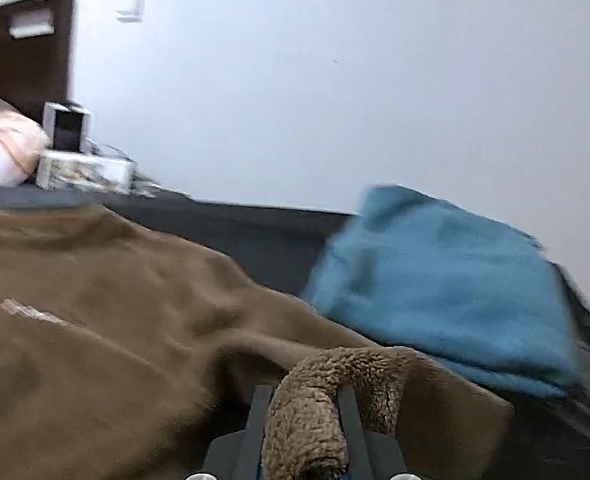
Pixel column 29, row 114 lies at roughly 135.2 centimeters from the camera.
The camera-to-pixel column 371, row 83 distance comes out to 100.9 centimeters.
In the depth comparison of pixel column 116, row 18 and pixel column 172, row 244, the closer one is pixel column 172, row 244.
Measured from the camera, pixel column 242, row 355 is 26.6 centimeters away.
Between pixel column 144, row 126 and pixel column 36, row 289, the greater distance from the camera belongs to pixel column 144, row 126.
